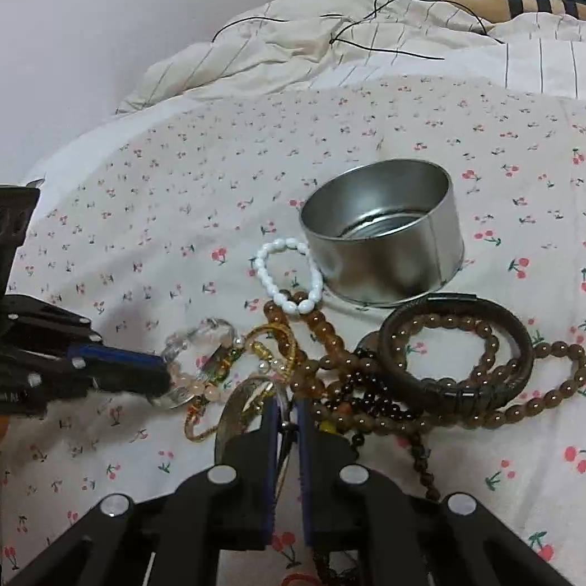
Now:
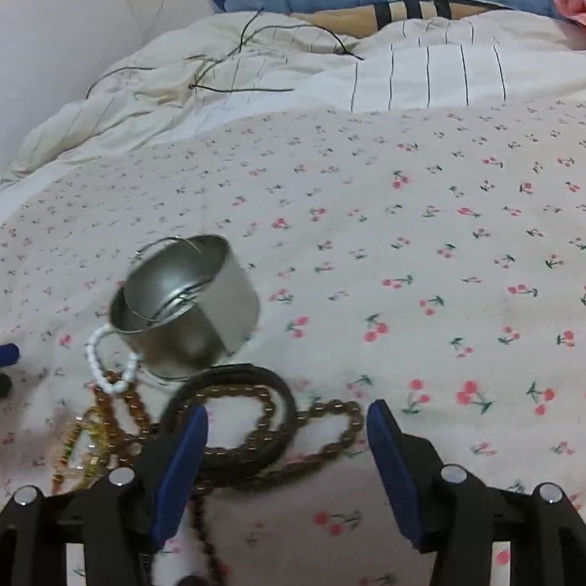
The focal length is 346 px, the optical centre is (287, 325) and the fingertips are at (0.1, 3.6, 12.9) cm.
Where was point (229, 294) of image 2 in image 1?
[448, 222]
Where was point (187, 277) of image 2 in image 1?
[382, 201]
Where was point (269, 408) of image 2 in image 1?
[493, 343]
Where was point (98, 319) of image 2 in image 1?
[264, 235]
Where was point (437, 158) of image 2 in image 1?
out of view
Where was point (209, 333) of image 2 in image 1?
[427, 258]
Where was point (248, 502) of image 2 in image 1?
[485, 439]
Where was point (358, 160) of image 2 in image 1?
[535, 131]
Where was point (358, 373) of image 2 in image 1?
[581, 318]
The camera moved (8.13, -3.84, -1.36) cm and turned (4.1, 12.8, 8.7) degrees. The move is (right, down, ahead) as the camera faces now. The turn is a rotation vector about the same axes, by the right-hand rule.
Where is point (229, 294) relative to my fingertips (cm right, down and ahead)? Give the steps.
Match in image 1: (448, 222)
Lens distortion: too large to triangulate
Estimated depth ≈ 20.1 cm
Right of the camera = (x − centre x) × depth ÷ focal length = (229 − 287) × 20.1 ÷ 346 = -3.4 cm
Down from the camera = (y − centre y) × depth ÷ focal length = (294 − 325) × 20.1 ÷ 346 = -1.8 cm
Offset = (right, down, depth) − fingertips = (-3.4, -1.8, 20.1) − (0.1, 3.6, 12.9) = (-3.5, -5.4, 7.2) cm
Between the fingers? no
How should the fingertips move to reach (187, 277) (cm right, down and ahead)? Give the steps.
Match in image 1: (382, 201)
Lens distortion: too large to triangulate
Estimated depth ≈ 25.9 cm
Right of the camera ≈ -7.7 cm
Down from the camera ≈ -3.7 cm
Offset = (right, down, depth) − fingertips = (-7.7, -3.7, 25.9) − (0.1, 3.6, 12.9) = (-7.8, -7.3, 13.0) cm
Between the fingers? no
